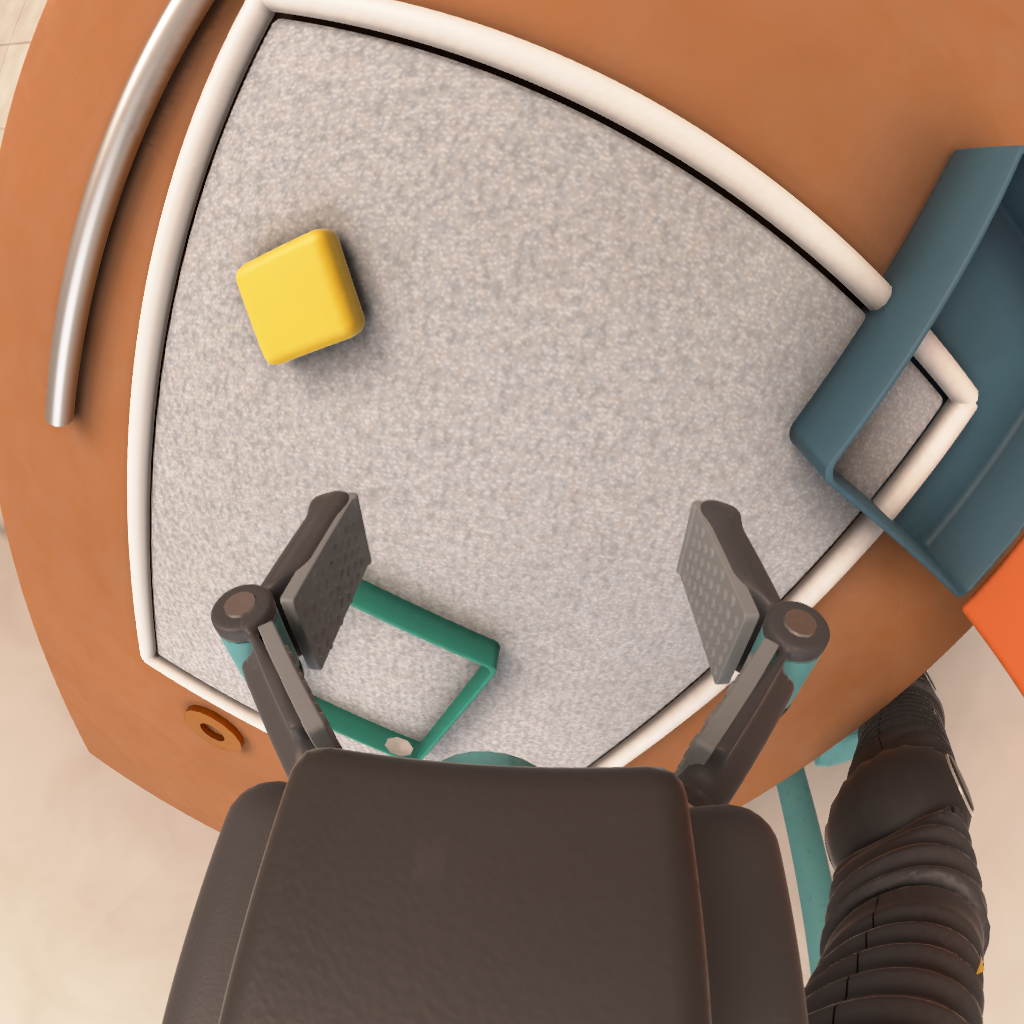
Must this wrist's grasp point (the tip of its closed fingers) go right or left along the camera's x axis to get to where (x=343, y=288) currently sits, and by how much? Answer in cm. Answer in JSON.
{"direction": "left", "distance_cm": 6.9}

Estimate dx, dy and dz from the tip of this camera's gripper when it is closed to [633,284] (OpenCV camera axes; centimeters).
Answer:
(4.4, -9.5, 4.0)

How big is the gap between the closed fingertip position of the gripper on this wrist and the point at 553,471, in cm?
9.1

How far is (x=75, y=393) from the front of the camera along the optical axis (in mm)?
230

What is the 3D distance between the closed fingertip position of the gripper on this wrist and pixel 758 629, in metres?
0.066

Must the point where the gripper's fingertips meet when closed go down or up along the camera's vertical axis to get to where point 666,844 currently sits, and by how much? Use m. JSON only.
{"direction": "down", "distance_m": 0.016}

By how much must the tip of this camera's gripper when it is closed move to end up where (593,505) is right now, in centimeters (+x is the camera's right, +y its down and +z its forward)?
(3.5, -1.0, 9.3)

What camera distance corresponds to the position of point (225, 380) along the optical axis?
0.213m

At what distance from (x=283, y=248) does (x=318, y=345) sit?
4.4 centimetres

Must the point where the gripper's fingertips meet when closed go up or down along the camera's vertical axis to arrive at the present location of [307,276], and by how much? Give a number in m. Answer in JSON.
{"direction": "up", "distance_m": 0.098}

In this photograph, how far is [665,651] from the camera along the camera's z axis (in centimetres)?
27.3

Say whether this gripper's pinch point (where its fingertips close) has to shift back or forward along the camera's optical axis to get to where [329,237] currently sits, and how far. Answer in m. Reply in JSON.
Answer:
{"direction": "forward", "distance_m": 0.029}

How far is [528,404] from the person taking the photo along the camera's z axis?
0.207 meters

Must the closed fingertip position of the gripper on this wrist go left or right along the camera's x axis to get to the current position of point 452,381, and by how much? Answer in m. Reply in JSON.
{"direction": "left", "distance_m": 0.028}

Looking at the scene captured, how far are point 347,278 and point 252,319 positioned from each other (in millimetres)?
45

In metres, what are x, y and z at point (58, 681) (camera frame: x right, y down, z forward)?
(-0.643, 0.240, 0.471)

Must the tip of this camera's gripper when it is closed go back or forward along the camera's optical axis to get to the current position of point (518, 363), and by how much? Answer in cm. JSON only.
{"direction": "forward", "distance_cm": 6.2}

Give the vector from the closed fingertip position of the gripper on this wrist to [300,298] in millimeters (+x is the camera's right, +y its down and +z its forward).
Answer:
(-87, -91, 37)

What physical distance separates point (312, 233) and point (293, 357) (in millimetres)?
53

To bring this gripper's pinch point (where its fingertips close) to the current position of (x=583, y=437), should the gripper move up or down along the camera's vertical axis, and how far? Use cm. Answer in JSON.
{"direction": "up", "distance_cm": 3.9}
